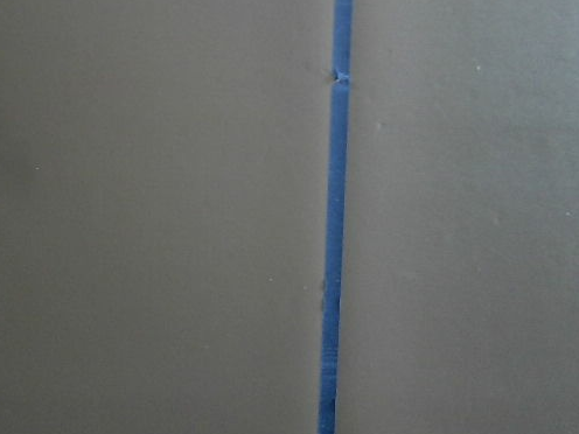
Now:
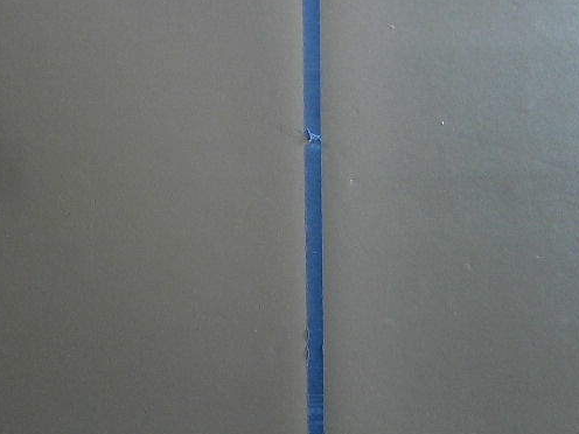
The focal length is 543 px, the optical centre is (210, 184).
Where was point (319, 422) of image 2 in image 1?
[332, 377]
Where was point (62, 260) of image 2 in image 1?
[69, 198]
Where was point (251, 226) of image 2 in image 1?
[271, 170]
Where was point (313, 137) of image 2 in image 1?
[341, 76]
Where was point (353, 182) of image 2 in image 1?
[380, 127]
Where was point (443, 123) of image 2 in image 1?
[478, 68]
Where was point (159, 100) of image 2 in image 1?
[179, 30]
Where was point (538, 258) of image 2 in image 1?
[568, 215]
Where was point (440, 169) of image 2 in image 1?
[473, 117]
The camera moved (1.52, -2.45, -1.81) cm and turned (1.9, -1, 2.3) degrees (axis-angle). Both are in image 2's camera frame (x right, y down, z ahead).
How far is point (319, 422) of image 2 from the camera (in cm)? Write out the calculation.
In image 1: (332, 377)
Lens distortion: small
Without the rotation = (332, 377) rotated by (-1.9, 1, -2.3) degrees = (352, 393)
Parallax in x = 352 - 319 = 33 px
Pixels from centre = 352 - 210 = 142 px
Depth = (focal length × move right - pixels from centre × move ahead) / parallax = (543 × 1.52 - 142 × (-1.81)) / 33 = (825.36 - (-257.02)) / 33 = 1082.38 / 33 = 32.8 cm
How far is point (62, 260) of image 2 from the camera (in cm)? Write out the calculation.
In image 1: (69, 198)
Lens distortion: small
Without the rotation = (69, 198) rotated by (-1.9, 1, -2.3) degrees = (80, 221)
Parallax in y = 221 - 260 = -39 px
Pixels from centre = 221 - 184 = 37 px
Depth = (focal length × move down - pixels from centre × move ahead) / parallax = (543 × (-2.45) - 37 × (-1.81)) / (-39) = (-1330.35 - (-66.97)) / (-39) = -1263.38 / (-39) = 32.4 cm
